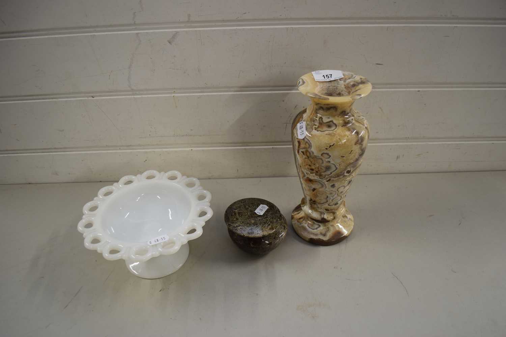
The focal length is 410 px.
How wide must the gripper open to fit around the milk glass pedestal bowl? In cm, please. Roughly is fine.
18 cm.
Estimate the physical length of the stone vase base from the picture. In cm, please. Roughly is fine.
9 cm.
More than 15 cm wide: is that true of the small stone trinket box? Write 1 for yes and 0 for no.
0
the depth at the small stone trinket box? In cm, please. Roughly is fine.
56 cm.
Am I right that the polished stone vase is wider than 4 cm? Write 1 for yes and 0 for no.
1
